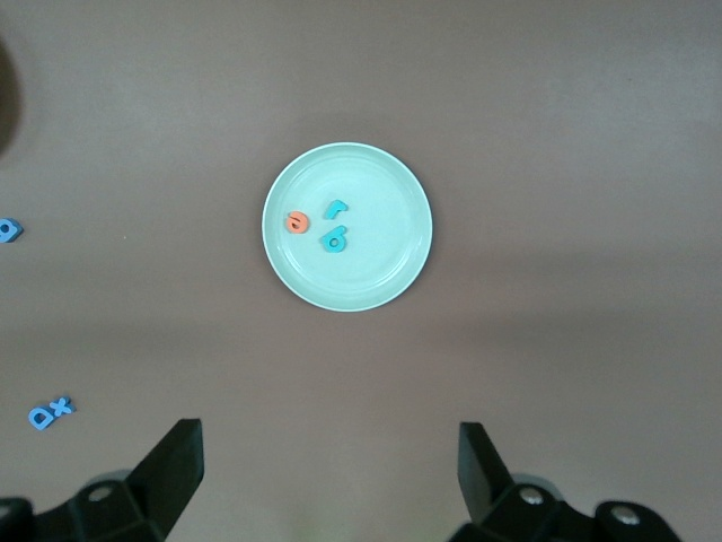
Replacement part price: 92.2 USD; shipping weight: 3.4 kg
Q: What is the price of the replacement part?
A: 92.2 USD
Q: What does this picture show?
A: A robot gripper's two black fingers are above a plain greyish surface with a pale green plate holding small colourful letter-shaped pieces, and a few blue pieces lie off to the left.
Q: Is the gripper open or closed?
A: Open
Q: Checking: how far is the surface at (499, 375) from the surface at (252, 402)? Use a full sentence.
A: A string stretched from the surface at (499, 375) to the surface at (252, 402) would measure 333 mm.
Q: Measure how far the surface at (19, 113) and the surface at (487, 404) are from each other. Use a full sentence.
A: The straight-line distance between the surface at (19, 113) and the surface at (487, 404) is 683 mm.
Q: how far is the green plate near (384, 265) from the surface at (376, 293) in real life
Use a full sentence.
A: The distance separating the surface at (376, 293) and the green plate near (384, 265) is roughly 35 mm.
